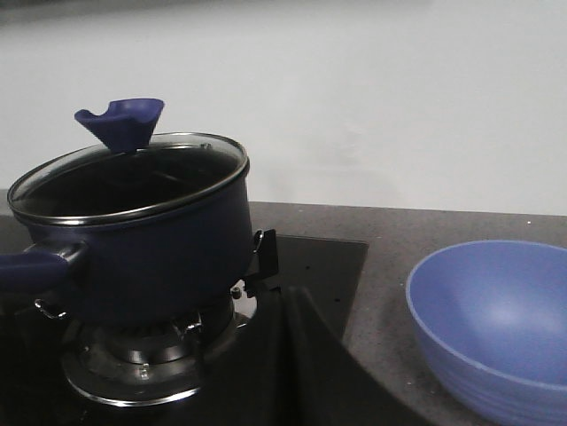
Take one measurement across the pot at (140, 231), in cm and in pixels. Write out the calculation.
True size ≈ 14.6 cm
Edge pixels: (31, 236), (250, 224)
Apparent size = √((250 - 31)² + (236 - 224)²) = 219 px
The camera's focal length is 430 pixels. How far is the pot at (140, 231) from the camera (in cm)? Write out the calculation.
Depth = focal length × true size / apparent size = 430 × 14.6 / 219 = 28.7 cm
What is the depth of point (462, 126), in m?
0.517
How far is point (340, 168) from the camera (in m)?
0.581
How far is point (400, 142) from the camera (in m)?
0.544
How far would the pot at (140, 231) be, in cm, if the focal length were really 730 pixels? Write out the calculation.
Depth = focal length × true size / apparent size = 730 × 14.6 / 219 = 48.7 cm
